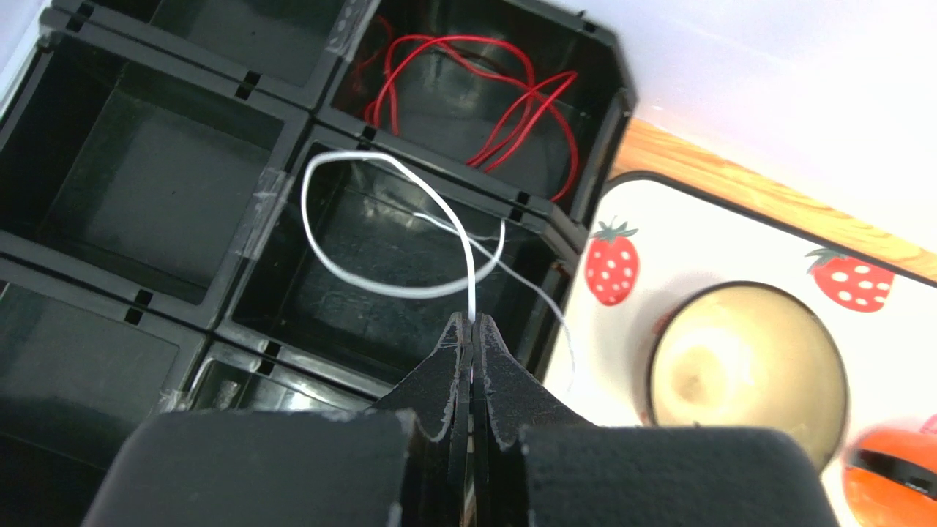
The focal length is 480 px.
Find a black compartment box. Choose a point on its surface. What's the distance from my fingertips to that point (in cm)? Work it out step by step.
Where the fingertips would meet: pixel (472, 329), depth ≈ 14.9 cm
Black compartment box: pixel (144, 158), depth ≈ 30.8 cm
Ahead = object depth - fingertip depth = 30.8 - 14.9 = 15.9 cm
Right of the fingertips ≈ -21.6 cm
Down from the fingertips ≈ -9.1 cm
Distance = √(ahead² + right² + down²) = √(15.9² + (-21.6)² + (-9.1)²) = 28.3 cm
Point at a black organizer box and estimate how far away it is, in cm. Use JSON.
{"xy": [454, 103], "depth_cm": 34.1}
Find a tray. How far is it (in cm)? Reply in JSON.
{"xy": [707, 244], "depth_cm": 35.1}
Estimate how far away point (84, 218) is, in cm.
29.9
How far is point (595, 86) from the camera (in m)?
0.32
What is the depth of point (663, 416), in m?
0.32
